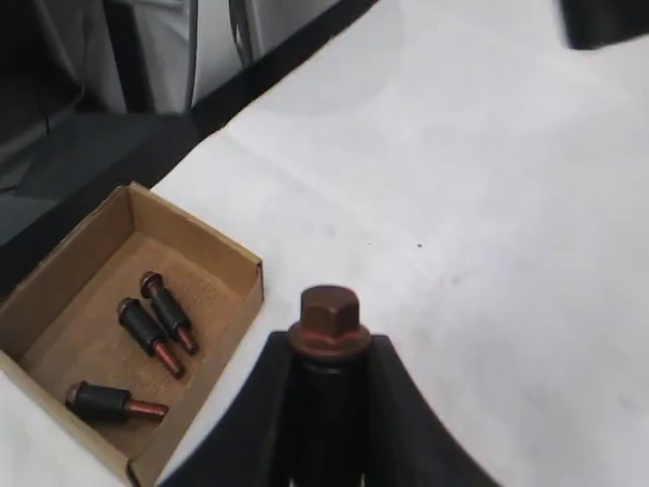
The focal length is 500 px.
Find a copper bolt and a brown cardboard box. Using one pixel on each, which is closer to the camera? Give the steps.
Copper bolt: pixel (328, 334), depth ~ 10.4 cm
Brown cardboard box: pixel (138, 233), depth ~ 37.2 cm
Compare the depths: 10.4 < 37.2
Answer: copper bolt
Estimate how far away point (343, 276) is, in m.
0.359
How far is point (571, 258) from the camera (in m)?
0.383
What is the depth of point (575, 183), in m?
0.432
